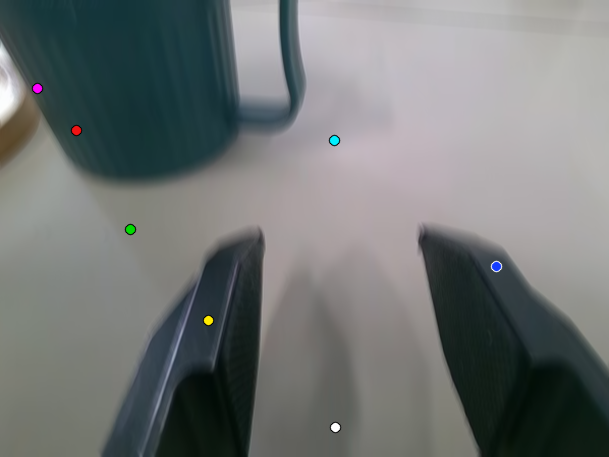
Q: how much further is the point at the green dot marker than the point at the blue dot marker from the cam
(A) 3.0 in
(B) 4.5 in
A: (A)
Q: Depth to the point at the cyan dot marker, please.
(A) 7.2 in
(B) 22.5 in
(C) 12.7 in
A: (A)
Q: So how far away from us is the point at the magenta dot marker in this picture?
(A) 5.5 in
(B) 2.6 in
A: (A)
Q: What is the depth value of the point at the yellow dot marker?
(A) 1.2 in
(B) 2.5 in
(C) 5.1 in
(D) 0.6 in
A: (B)
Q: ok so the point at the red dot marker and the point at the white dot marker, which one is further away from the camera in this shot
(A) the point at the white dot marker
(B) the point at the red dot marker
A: (B)
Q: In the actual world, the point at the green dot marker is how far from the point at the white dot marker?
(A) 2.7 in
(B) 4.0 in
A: (B)
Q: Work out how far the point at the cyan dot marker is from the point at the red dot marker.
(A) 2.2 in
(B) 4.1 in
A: (B)
